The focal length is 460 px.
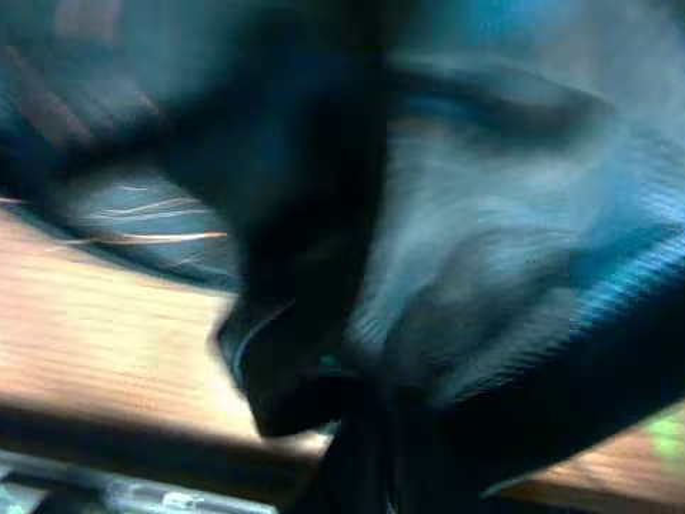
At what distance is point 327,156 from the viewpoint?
10.6 centimetres

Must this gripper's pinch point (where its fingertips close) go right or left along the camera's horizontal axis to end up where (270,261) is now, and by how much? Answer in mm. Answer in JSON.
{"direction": "left", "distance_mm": 27}

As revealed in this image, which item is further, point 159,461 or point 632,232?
point 159,461

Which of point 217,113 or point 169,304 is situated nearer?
point 217,113

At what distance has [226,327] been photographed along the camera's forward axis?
14.4 centimetres

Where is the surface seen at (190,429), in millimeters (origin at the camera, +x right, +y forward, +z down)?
(-59, 185, 67)

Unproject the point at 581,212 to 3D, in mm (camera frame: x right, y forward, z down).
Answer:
(54, 100, -10)

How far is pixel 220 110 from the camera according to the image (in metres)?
0.11

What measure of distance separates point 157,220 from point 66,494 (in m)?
0.15

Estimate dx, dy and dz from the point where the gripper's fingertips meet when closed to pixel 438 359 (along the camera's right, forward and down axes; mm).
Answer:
(18, 29, -7)

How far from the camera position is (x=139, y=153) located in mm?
119

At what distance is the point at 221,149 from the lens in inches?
4.42

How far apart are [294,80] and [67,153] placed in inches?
2.59

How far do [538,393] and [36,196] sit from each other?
14.9cm

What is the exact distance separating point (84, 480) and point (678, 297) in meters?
0.23

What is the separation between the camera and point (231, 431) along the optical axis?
0.18 metres

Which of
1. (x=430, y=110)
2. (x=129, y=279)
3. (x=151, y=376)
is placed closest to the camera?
(x=430, y=110)

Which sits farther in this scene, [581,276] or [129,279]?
[129,279]

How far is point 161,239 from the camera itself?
132 millimetres

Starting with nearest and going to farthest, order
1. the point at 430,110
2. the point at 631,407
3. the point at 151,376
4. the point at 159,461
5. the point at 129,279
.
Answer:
the point at 430,110 → the point at 631,407 → the point at 129,279 → the point at 151,376 → the point at 159,461

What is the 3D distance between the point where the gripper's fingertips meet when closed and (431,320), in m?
0.04

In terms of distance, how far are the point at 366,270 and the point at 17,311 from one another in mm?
127

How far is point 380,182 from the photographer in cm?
10.6

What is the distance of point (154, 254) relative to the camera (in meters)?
0.14

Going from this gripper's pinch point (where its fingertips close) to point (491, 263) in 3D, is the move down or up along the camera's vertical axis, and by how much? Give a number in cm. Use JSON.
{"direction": "up", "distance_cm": 3.3}

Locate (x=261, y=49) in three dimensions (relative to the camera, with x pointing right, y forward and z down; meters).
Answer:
(-0.016, 0.095, -0.042)

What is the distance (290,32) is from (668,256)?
0.10m
